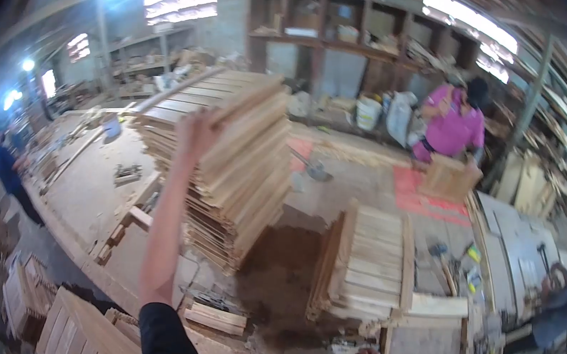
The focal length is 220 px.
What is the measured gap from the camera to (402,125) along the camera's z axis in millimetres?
2713

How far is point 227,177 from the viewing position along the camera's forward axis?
60.3 cm

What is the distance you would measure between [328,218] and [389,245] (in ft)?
1.29

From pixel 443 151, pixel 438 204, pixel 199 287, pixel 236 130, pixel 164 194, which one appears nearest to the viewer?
pixel 164 194

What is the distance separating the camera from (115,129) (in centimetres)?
167.8

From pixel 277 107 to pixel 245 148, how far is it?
0.20 m

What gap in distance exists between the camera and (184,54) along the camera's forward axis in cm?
392.0

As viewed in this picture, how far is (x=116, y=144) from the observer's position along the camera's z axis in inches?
62.87

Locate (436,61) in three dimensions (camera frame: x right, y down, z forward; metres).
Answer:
(1.807, -1.443, 1.899)

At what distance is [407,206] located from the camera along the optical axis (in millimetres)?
1167

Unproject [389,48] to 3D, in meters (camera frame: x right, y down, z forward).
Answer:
(1.325, -1.675, 2.218)

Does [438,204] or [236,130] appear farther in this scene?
[438,204]

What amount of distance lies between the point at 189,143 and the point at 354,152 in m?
1.33

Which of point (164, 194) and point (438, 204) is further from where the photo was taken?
point (438, 204)

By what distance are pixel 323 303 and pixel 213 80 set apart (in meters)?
0.82

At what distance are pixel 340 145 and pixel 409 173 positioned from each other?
54.8 centimetres

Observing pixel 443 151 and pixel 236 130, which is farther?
pixel 443 151

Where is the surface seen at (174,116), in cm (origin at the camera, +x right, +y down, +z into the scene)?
(-28.5, -16.3, 50.9)

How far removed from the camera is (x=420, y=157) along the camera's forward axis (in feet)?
4.77

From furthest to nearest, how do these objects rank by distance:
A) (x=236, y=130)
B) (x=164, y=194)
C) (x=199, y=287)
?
(x=199, y=287) → (x=236, y=130) → (x=164, y=194)

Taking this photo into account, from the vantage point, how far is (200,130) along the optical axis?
0.41 metres

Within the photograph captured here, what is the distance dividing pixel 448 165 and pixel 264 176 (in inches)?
46.48

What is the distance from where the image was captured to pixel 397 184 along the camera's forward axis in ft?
4.15
